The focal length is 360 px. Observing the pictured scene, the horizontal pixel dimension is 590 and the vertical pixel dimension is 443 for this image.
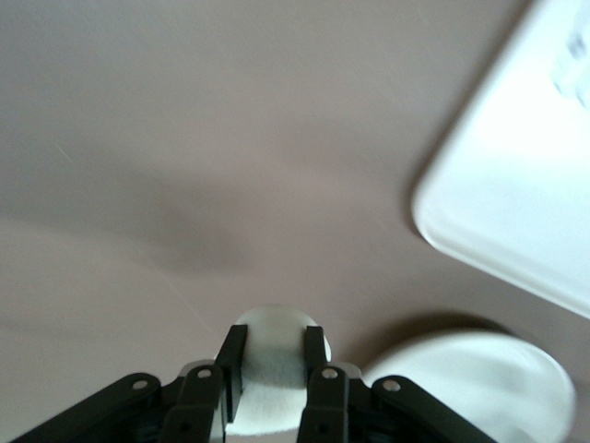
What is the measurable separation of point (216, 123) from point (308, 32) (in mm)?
75

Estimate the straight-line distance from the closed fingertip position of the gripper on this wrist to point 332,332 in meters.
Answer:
0.127

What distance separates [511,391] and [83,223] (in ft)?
1.195

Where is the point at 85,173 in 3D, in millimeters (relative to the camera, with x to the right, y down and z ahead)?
(-136, -33, 227)

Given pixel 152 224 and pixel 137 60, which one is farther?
pixel 152 224

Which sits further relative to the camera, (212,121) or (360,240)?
(360,240)

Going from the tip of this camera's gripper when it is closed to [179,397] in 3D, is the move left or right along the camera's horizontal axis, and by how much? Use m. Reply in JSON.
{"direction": "left", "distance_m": 0.024}

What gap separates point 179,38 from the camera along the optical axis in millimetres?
200

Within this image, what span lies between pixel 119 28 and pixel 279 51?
89 millimetres

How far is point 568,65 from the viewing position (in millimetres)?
205

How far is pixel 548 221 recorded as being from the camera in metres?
0.250

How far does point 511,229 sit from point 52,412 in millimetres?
398

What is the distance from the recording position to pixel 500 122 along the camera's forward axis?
0.218 metres

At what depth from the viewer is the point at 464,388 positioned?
302 mm

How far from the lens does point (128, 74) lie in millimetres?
206

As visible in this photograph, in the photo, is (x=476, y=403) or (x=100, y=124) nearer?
(x=100, y=124)

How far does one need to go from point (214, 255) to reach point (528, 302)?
0.246 meters

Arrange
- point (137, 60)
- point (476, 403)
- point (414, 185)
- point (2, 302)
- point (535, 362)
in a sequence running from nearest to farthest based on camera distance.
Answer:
point (137, 60), point (414, 185), point (2, 302), point (535, 362), point (476, 403)

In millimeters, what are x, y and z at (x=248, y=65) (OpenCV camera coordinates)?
(-29, -93, 206)

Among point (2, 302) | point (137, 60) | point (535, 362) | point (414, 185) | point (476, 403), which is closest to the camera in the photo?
point (137, 60)

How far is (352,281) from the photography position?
0.266 metres

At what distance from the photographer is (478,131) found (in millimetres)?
220

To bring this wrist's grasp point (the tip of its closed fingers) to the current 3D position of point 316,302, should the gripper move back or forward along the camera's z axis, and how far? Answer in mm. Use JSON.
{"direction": "forward", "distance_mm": 107}

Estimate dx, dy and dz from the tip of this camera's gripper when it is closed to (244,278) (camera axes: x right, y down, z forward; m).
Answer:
(-0.028, -0.024, 0.097)

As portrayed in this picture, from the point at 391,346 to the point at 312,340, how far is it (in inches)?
6.70

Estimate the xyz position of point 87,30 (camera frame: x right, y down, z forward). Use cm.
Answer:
(-11.7, -10.8, 19.6)

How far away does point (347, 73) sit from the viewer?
21.0 cm
